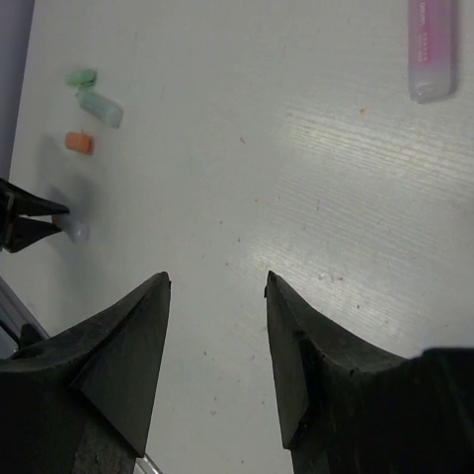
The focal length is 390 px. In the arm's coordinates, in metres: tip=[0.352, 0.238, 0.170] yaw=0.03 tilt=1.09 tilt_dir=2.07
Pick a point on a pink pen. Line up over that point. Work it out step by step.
Pink pen: at (432, 54)
Where the gripper would land: (374, 267)
Error right in the picture ≈ 0.042 m
Error up in the picture ≈ 0.132 m
Picture right, in the arm's axes = (cos(yaw), sin(yaw)) = (cos(0.03), sin(0.03)) = (1.000, 0.030)
Picture up, in the arm's axes = (-sin(yaw), cos(yaw)) = (-0.030, 1.000)
Move = error right × picture right + error up × picture up = 0.042 × (1.000, 0.030) + 0.132 × (-0.030, 1.000) = (0.038, 0.133) m
Goal = tip + move = (0.352, 0.238) + (0.038, 0.133) = (0.390, 0.371) m
Distance to move = √(0.038² + 0.133²) = 0.138 m
Lined up already (within 0.02 m)? 0.138 ≥ 0.02, so no
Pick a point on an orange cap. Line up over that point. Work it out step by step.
Orange cap: at (78, 142)
Where the gripper would land: (374, 267)
Error right in the picture ≈ -0.363 m
Error up in the picture ≈ 0.148 m
Picture right, in the arm's axes = (cos(yaw), sin(yaw)) = (cos(0.03), sin(0.03)) = (1.000, 0.030)
Picture up, in the arm's axes = (-sin(yaw), cos(yaw)) = (-0.030, 1.000)
Move = error right × picture right + error up × picture up = -0.363 × (1.000, 0.030) + 0.148 × (-0.030, 1.000) = (-0.367, 0.137) m
Goal = tip + move = (0.352, 0.238) + (-0.367, 0.137) = (-0.015, 0.375) m
Distance to move = √((-0.367)² + 0.137²) = 0.392 m
Lined up already (within 0.02 m)? 0.392 ≥ 0.02, so no
